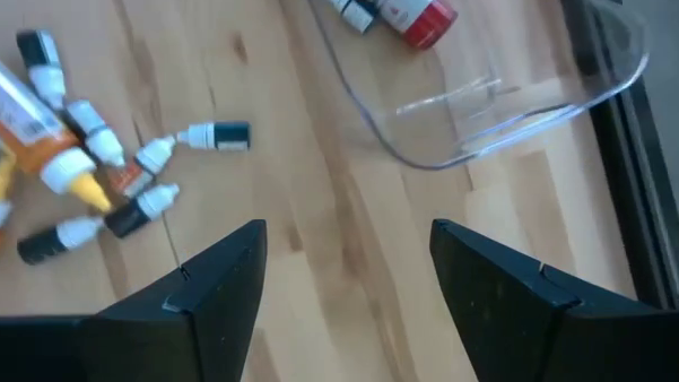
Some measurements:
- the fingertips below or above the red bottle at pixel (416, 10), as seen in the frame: below
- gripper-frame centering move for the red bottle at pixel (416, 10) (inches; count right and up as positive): 2.1, 3.0
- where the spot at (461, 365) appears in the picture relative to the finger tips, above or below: below
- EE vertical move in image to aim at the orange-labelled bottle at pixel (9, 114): up
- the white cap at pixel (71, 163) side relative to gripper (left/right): left
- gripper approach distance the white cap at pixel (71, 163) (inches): 4.5
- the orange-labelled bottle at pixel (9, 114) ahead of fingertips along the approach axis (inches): 4.4
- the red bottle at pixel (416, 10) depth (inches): 10.1
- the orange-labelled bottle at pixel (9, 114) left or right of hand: left
